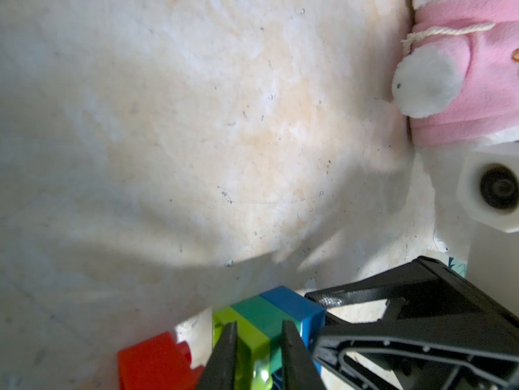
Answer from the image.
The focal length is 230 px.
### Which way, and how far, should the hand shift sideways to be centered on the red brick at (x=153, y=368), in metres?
Approximately 0.04 metres to the left.

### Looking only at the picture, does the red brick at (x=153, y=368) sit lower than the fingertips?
Yes.

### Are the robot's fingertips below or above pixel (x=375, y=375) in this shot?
In the shot, the robot's fingertips are above pixel (x=375, y=375).

